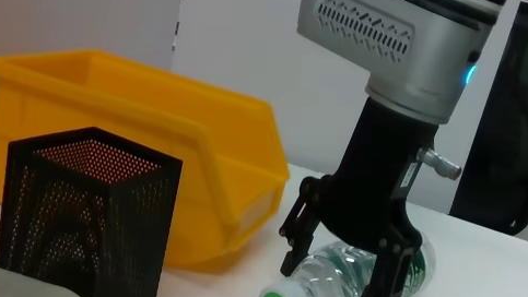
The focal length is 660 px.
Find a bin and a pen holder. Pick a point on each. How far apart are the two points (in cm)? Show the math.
Bin: at (222, 131), depth ≈ 59.4 cm
Pen holder: at (89, 194), depth ≈ 35.5 cm
Gap across the image ≈ 6.4 cm
Depth gap = 59.4 - 35.5 = 23.9 cm
Total distance = sqrt(gap across the image^2 + depth gap^2) = sqrt(6.4^2 + 23.9^2) = 24.7 cm
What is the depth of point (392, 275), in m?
0.420
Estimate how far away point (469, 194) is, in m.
2.076
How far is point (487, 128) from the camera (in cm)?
217.9
